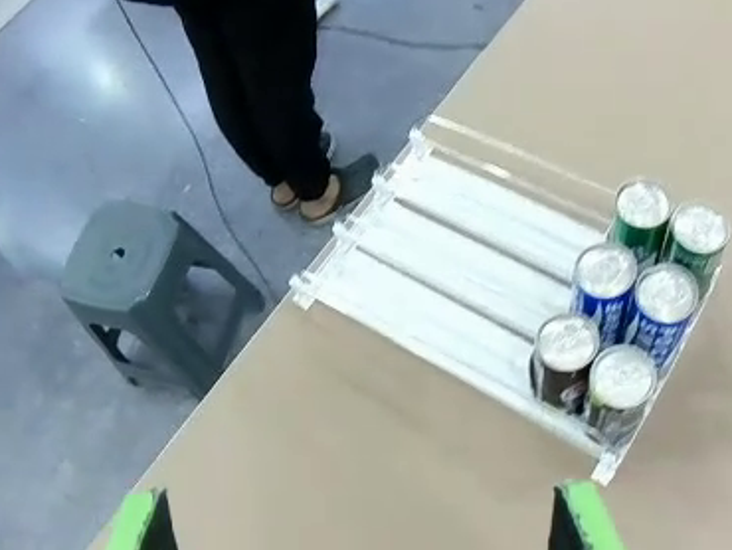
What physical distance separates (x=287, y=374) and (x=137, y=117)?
6.185 feet

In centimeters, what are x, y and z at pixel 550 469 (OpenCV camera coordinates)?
(17.2, 18.0, 62.8)

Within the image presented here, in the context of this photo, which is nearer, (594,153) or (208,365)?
(594,153)

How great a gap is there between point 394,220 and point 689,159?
1.150 feet

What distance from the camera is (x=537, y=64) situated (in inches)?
34.31

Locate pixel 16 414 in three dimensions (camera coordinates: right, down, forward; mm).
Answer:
(-990, 395, 1825)

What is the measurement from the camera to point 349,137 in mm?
2098

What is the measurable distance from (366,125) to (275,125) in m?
0.584

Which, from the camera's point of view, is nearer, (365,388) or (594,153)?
(365,388)

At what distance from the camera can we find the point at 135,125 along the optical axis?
7.636 ft

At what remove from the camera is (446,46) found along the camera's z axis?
86.73 inches

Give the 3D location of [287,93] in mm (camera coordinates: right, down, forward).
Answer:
(-169, -392, 1500)

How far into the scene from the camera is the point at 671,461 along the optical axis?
60.5 cm

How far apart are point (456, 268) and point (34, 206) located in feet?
6.370

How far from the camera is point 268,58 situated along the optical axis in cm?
139.9

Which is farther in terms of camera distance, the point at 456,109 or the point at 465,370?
the point at 456,109

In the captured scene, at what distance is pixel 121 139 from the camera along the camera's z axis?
7.565ft

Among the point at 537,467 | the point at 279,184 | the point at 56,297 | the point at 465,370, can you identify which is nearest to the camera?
the point at 537,467

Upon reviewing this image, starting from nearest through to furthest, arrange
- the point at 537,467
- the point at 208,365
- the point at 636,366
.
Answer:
the point at 636,366, the point at 537,467, the point at 208,365

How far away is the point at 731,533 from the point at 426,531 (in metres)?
0.284

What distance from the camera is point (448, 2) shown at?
2.310m

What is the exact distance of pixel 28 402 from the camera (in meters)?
1.840

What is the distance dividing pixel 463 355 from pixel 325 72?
1736 mm
